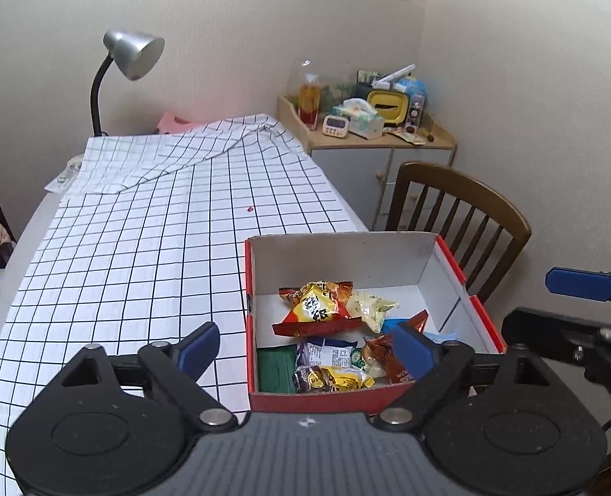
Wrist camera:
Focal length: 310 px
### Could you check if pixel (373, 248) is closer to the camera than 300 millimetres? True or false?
false

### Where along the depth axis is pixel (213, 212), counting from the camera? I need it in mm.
620 millimetres

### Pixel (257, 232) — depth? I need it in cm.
58.0 centimetres

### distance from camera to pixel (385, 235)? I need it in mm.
424 millimetres

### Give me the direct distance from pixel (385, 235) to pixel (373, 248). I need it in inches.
1.1 inches

